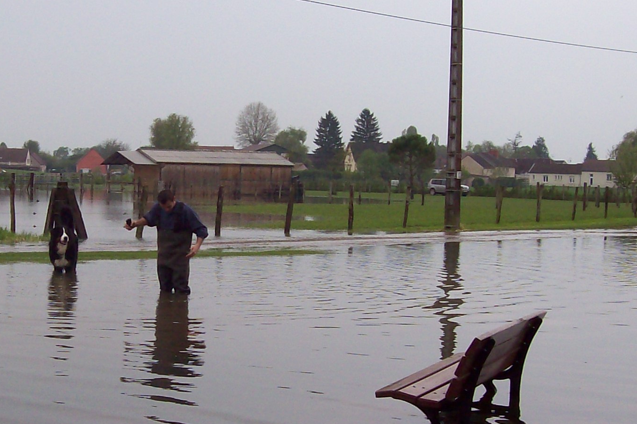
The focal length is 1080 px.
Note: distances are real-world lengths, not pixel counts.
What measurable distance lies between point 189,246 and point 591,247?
17.2 m

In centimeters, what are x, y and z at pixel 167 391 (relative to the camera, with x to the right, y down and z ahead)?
(-123, 147, 868)

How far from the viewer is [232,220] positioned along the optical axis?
150 ft

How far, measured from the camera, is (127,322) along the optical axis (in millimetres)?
12777

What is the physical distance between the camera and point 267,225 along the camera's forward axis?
136 feet

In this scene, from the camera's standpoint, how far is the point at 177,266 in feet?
50.9

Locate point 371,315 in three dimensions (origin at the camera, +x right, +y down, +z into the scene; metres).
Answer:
(0.69, 1.38, 14.47)

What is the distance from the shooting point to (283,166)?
65.9m

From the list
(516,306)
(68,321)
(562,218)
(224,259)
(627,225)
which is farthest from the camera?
(562,218)

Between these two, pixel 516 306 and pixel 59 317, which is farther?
pixel 516 306

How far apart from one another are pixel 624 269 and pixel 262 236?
13.5 meters

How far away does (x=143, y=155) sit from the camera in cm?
6408

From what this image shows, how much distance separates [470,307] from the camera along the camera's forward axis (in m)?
15.8

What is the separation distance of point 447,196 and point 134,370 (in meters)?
28.6

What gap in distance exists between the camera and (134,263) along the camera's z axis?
2208 cm

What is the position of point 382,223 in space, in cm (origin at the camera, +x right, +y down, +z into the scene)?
(238, 47, 4166)

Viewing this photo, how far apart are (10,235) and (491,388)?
74.6ft

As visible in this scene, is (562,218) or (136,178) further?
(136,178)

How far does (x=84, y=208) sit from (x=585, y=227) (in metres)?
27.9

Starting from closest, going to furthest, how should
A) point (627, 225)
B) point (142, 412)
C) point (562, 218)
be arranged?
point (142, 412), point (627, 225), point (562, 218)

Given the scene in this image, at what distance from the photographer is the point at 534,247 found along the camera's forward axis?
2947cm

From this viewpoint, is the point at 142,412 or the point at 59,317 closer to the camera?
the point at 142,412

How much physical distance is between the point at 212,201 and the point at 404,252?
36224mm
